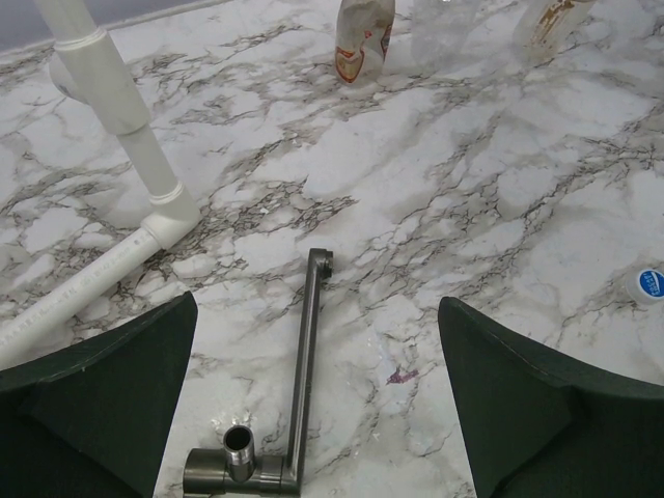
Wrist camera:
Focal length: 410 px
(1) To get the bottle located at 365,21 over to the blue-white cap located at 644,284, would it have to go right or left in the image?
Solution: Right
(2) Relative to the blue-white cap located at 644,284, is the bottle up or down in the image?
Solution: Up
